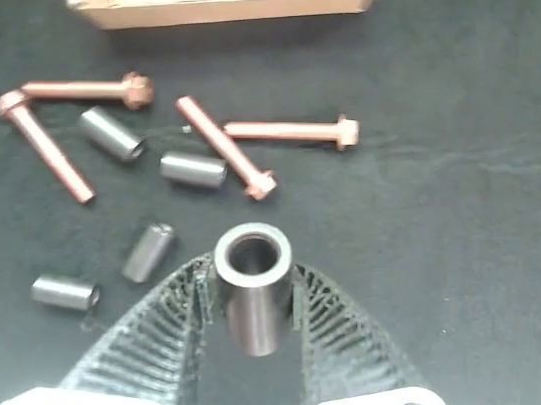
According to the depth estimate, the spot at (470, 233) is 273 millimetres from the camera.
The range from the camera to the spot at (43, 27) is 282 millimetres.
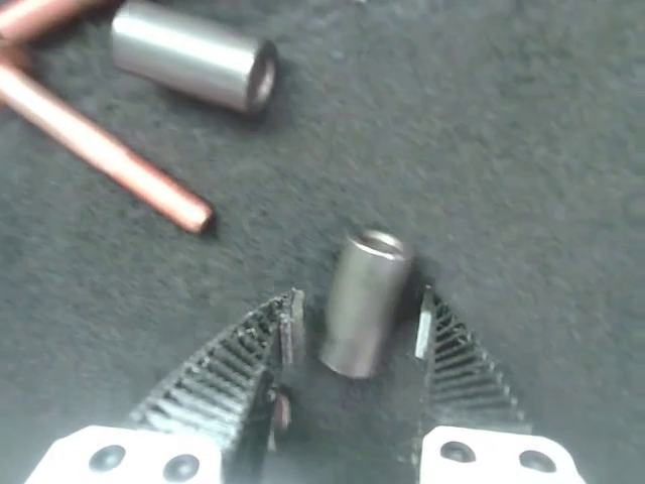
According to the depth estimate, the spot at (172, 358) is 160 millimetres from the camera.
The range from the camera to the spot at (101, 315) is 164 millimetres.
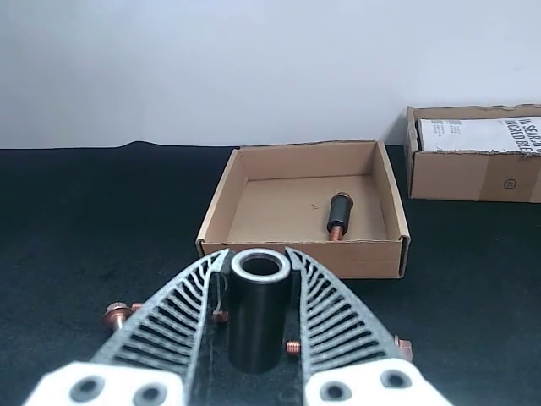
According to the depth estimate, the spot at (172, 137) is 519 millimetres from the camera.
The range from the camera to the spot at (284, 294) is 120 millimetres.
